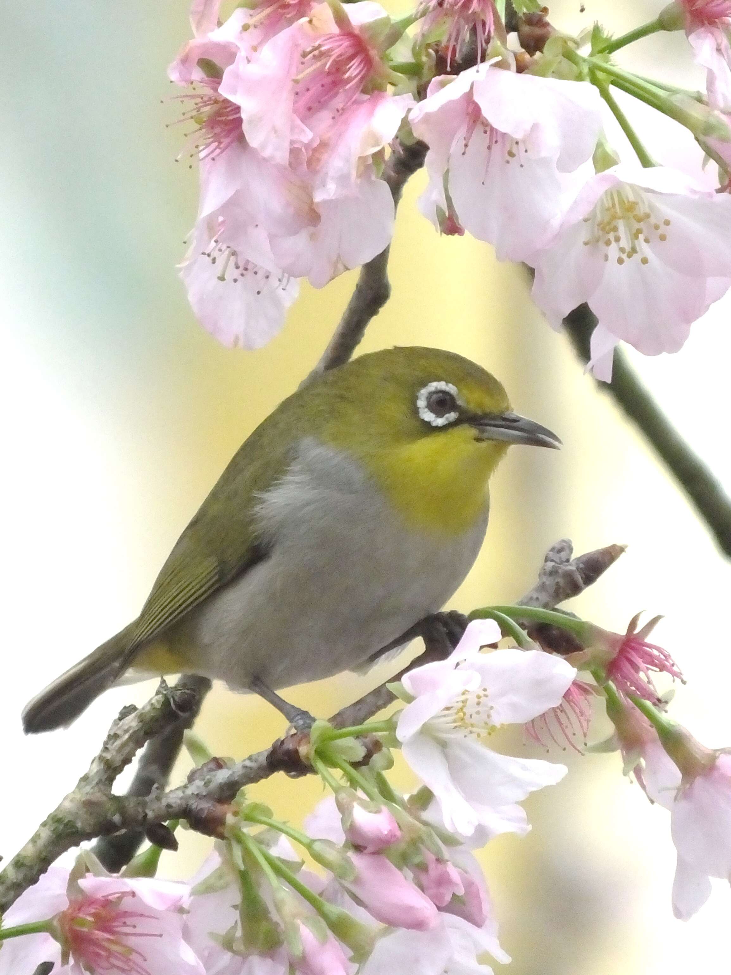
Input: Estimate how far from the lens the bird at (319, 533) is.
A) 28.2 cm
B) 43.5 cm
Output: A
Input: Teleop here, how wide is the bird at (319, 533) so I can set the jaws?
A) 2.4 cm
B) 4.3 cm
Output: B
